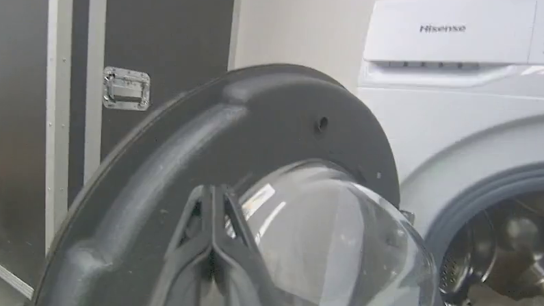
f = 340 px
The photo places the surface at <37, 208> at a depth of 66.4 cm.
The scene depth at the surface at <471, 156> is 50.0 cm.
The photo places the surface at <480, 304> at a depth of 53.4 cm.
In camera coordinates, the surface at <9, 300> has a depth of 91.5 cm.
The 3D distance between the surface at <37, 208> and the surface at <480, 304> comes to 85.3 cm.
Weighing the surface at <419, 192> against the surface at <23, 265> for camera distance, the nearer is the surface at <419, 192>.
